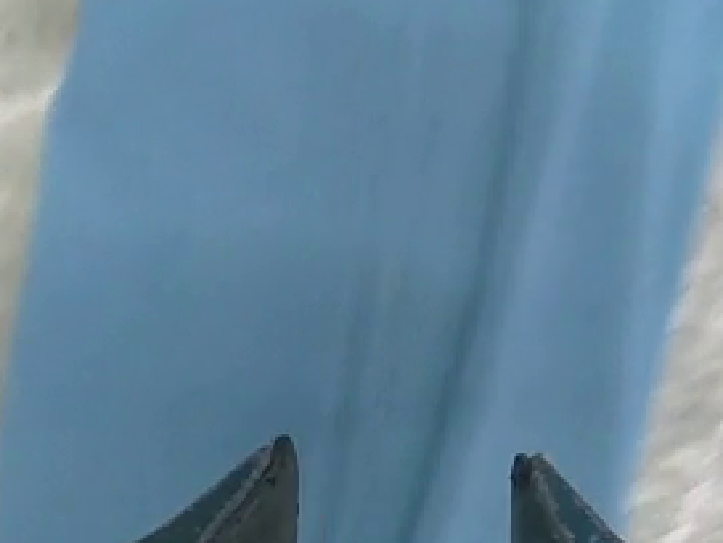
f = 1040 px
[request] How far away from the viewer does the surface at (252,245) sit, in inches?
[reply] 10 inches.
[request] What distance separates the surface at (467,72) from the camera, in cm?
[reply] 28 centimetres.
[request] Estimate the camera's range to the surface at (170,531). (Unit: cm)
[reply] 11 centimetres.
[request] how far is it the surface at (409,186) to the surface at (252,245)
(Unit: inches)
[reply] 2 inches.
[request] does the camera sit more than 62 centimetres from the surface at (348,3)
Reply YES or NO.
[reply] NO.
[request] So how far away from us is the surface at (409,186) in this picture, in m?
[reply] 0.28 metres.
